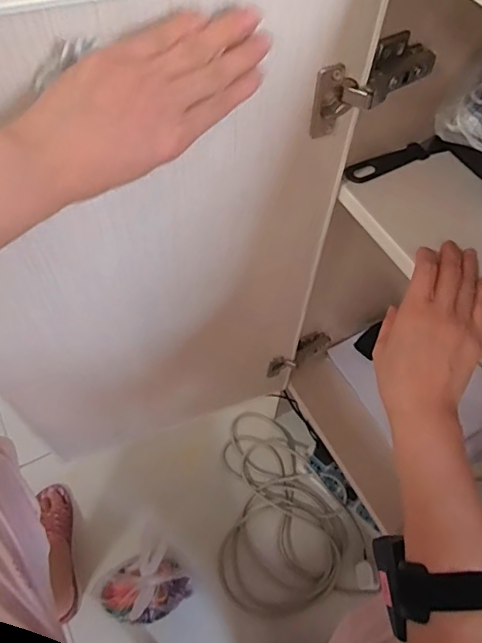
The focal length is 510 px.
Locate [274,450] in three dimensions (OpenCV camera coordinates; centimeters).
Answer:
(6.7, 25.7, 100.6)

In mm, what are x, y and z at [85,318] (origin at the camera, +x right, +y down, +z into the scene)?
(-166, -3, 539)

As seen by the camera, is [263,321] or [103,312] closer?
[103,312]

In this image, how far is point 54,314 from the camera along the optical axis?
1.669 ft

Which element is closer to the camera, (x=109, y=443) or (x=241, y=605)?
(x=109, y=443)

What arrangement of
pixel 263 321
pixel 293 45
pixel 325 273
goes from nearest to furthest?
1. pixel 293 45
2. pixel 263 321
3. pixel 325 273

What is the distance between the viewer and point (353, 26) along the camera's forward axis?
13.72 inches

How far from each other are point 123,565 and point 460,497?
716 millimetres

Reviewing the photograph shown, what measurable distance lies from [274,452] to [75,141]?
32.60 inches

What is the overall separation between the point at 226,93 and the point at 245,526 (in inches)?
32.22

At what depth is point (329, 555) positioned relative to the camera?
2.970 ft

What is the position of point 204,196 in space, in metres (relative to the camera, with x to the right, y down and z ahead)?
(-0.032, -0.108, 0.437)

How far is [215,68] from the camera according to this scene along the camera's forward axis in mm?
300

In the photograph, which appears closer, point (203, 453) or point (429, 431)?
point (429, 431)

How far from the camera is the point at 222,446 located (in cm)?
101.4

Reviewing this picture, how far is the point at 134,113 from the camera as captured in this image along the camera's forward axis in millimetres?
277

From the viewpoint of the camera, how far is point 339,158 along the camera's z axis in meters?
0.45

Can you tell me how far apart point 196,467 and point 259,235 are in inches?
24.69

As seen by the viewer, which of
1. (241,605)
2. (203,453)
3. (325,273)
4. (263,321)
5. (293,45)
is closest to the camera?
(293,45)

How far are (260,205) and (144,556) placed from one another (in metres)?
0.63

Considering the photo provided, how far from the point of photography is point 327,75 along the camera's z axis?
14.71 inches

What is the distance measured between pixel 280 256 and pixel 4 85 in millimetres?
318

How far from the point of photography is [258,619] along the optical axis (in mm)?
870
